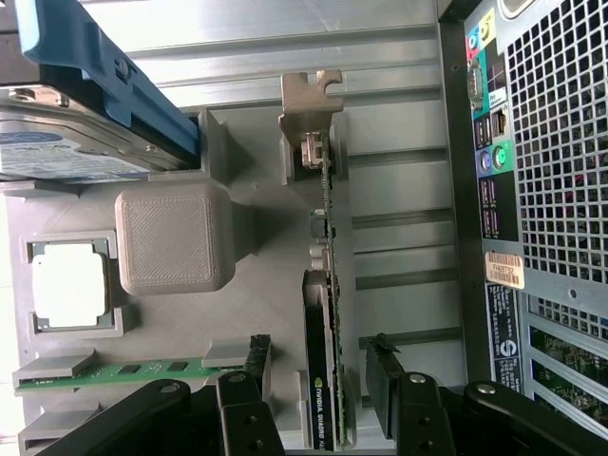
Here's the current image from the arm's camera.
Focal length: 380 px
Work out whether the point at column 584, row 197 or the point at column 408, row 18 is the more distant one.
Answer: It would be the point at column 408, row 18.
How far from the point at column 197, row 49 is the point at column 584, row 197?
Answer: I'd say 9 in.
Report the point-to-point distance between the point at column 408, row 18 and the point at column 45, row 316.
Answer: It comes to 11 in.
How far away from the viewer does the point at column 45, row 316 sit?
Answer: Estimated at 9 in.
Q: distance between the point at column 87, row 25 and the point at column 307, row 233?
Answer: Straight line: 7 in.
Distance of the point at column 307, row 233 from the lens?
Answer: 9 in or so.
